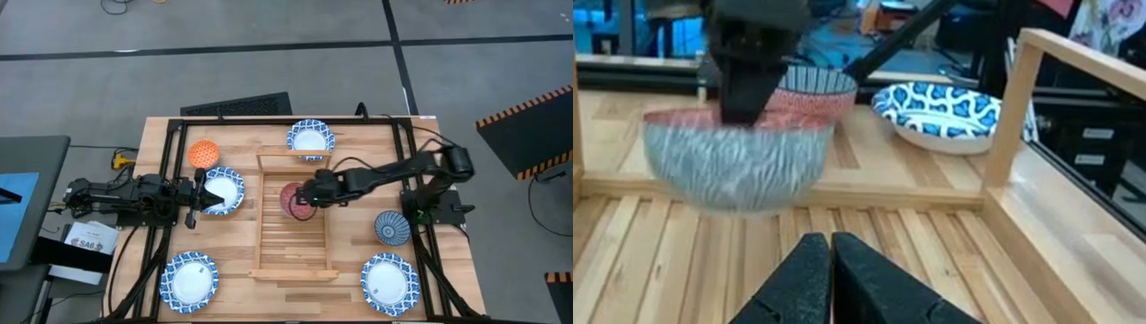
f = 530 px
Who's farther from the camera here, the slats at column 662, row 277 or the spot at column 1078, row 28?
spot at column 1078, row 28

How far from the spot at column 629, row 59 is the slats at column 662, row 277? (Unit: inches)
21.7

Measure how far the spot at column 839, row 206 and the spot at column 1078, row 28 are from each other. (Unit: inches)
136.7

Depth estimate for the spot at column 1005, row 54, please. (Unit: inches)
30.9

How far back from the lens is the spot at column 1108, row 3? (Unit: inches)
129.9

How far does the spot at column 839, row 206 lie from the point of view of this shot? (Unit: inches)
19.1

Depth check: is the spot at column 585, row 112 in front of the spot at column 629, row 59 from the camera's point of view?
yep

